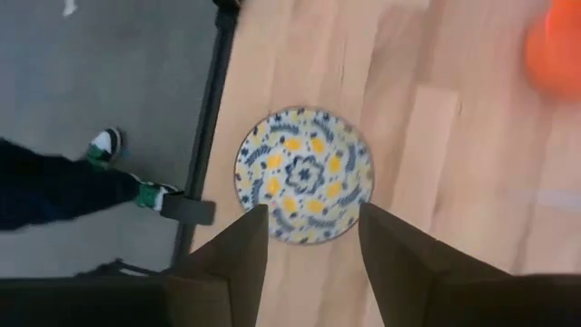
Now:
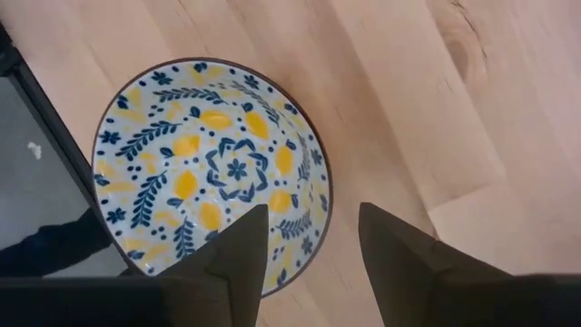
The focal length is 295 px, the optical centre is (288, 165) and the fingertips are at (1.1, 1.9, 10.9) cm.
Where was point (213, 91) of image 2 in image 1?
[334, 136]
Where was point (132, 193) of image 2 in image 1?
[256, 146]
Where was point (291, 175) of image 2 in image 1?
[332, 198]
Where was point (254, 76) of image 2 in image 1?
[365, 151]
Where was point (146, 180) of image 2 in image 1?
[264, 145]
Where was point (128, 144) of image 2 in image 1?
[277, 125]
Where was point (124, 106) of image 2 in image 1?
[298, 113]
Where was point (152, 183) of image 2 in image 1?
[264, 148]
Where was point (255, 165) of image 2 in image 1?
[315, 180]
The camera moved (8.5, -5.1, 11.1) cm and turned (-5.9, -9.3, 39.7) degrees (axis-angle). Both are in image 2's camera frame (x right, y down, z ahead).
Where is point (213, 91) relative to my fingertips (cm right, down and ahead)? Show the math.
Same point in image 1: (334, 136)
Lens distortion: small
With the camera's turn undone = (334, 136) rotated by (5.9, 9.3, -39.7) degrees = (341, 65)
Disparity in x = 341 - 213 = 128 px
Pixels from centre = 341 - 288 = 53 px
Depth = (focal length * move right - pixels from centre * move ahead) / disparity = (295 * 8.5 - 53 * 11.1) / 128 = (2507.5 - 588.3) / 128 = 1919.2 / 128 = 15.0 cm
Right of the camera = (x - centre x) * depth / focal length = (213 - 288) * 15.0 / 295 = -3.8 cm
Down from the camera = (y - centre y) * depth / focal length = (91 - 165) * 15.0 / 295 = -3.8 cm
From the fingertips = (right, down, depth) - fingertips = (-3.8, -3.8, 15.0) - (1.1, 1.9, 10.9) = (-4.9, -5.7, 4.1) cm
Would the fingertips close on that exact spot? no
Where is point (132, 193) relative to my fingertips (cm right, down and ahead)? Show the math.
Same point in image 1: (256, 146)
Lens distortion: small
With the camera's turn undone = (256, 146) rotated by (5.9, 9.3, -39.7) degrees = (285, 127)
Disparity in x = 285 - 132 = 153 px
Pixels from centre = 285 - 288 = -3 px
Depth = (focal length * move right - pixels from centre * move ahead) / disparity = (295 * 8.5 - (-3) * 11.1) / 153 = (2507.5 - (-33.3)) / 153 = 2540.8 / 153 = 16.6 cm
Right of the camera = (x - centre x) * depth / focal length = (132 - 288) * 16.6 / 295 = -8.8 cm
Down from the camera = (y - centre y) * depth / focal length = (193 - 165) * 16.6 / 295 = 1.6 cm
From the fingertips = (right, down, depth) - fingertips = (-8.8, 1.6, 16.6) - (1.1, 1.9, 10.9) = (-9.9, -0.3, 5.7) cm
Would the fingertips close on that exact spot? no
